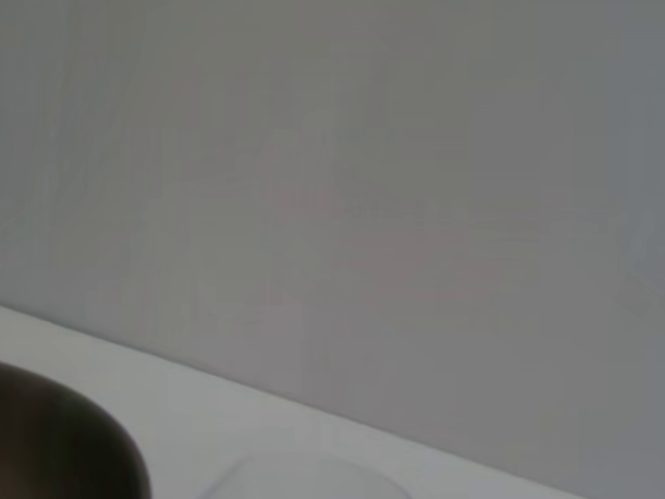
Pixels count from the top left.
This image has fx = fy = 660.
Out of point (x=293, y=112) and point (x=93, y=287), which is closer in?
point (x=293, y=112)
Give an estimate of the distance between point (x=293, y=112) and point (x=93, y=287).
0.216 metres
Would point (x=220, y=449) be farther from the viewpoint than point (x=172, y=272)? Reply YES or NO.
NO
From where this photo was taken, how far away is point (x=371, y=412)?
0.437 metres
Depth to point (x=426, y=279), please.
0.407 metres
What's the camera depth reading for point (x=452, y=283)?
0.401 metres
